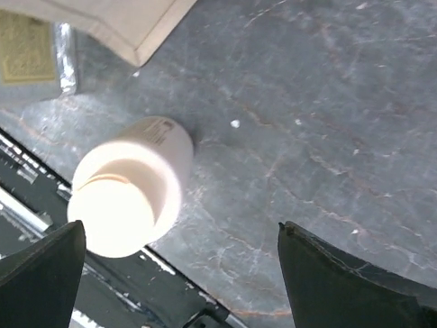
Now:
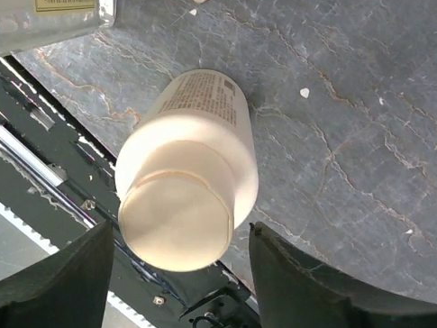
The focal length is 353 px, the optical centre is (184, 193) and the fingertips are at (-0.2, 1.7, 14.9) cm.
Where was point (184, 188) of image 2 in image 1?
[115, 188]
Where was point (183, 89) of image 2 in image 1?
[126, 129]
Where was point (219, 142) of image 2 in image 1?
[146, 158]
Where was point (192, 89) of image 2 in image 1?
[133, 128]
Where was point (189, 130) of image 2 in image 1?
[123, 151]
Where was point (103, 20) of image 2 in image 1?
[64, 88]
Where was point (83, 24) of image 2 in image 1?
[46, 91]
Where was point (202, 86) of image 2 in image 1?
[142, 125]
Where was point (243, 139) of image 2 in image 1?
[166, 155]
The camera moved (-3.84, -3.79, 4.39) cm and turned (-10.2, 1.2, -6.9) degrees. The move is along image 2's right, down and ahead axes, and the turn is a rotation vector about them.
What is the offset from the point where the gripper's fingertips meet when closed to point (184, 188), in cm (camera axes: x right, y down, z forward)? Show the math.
Match in image 1: (115, 188)
Lens distortion: small
With the camera's turn undone = (115, 188) rotated by (10.2, -1.2, 6.9) degrees = (111, 115)
Shift in x = 111 - 184 = -73 px
Pixels from centre = 111 - 184 = -73 px
Depth = (focal length * move right - pixels from centre * move ahead) / shift = (353 * (-3.84) - (-73) * 4.39) / (-73) = (-1355.52 - (-320.47)) / (-73) = -1035.05 / (-73) = 14.2 cm
Right of the camera = (x - centre x) * depth / focal length = (184 - 184) * 14.2 / 353 = 0.0 cm
Down from the camera = (y - centre y) * depth / focal length = (188 - 193) * 14.2 / 353 = -0.2 cm
From the fingertips = (right, down, depth) - fingertips = (0.0, -0.2, 14.2) - (-0.2, 1.7, 14.9) = (0.2, -1.9, -0.7) cm
If I closed now, would that point be between the fingertips? maybe
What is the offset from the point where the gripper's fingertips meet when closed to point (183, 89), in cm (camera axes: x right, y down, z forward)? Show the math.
Match in image 1: (126, 129)
Lens distortion: small
With the camera's turn undone = (126, 129) rotated by (10.2, -1.2, 6.9) degrees = (128, 53)
Shift in x = 128 - 183 = -55 px
Pixels from centre = 128 - 184 = -56 px
Depth = (focal length * move right - pixels from centre * move ahead) / shift = (353 * (-3.84) - (-56) * 4.39) / (-55) = (-1355.52 - (-245.84)) / (-55) = -1109.68 / (-55) = 20.2 cm
Right of the camera = (x - centre x) * depth / focal length = (183 - 184) * 20.2 / 353 = -0.1 cm
Down from the camera = (y - centre y) * depth / focal length = (89 - 193) * 20.2 / 353 = -6.0 cm
From the fingertips = (right, down, depth) - fingertips = (-0.1, -6.0, 20.2) - (-0.2, 1.7, 14.9) = (0.1, -7.7, 5.3) cm
If I closed now, would that point be between the fingertips? no
